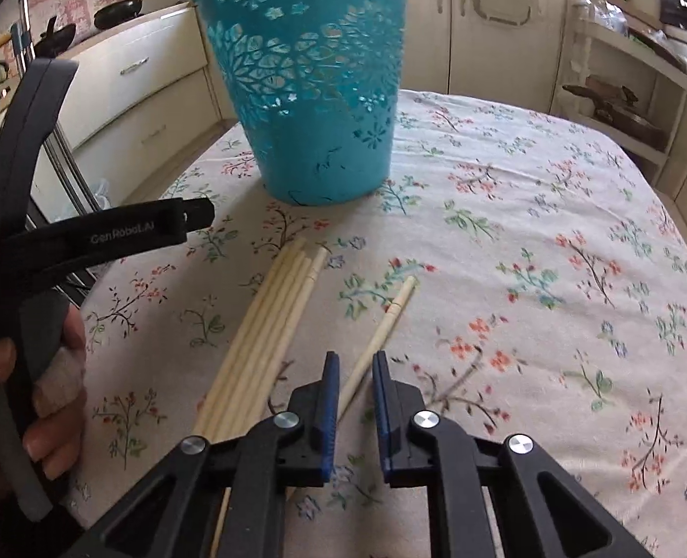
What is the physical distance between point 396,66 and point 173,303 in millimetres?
192

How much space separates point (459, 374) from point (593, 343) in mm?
79

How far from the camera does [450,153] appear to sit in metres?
0.235

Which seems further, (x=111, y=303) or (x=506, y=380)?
(x=111, y=303)

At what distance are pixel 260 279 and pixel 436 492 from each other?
0.141m

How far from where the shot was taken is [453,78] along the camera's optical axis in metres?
0.822

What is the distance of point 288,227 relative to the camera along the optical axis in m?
0.193

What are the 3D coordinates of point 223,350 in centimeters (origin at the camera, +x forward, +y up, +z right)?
(14.0, -3.5, -6.0)

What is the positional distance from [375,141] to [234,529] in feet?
0.646

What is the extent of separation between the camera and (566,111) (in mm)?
596

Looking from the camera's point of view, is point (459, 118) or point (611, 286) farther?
point (459, 118)

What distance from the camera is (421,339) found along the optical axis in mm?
134

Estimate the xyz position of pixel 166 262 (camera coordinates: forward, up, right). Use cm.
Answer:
(18.5, 1.2, -12.3)

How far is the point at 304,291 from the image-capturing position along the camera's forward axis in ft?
0.516

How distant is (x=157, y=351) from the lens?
0.464ft

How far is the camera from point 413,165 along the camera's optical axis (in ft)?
0.741

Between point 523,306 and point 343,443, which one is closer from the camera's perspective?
point 343,443

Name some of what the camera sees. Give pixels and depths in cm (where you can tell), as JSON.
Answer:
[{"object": "open shelf", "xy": [618, 105]}, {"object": "teal cut-out plastic bucket", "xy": [318, 85], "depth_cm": 13.2}, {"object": "floral tablecloth", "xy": [530, 263], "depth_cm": 15.3}]
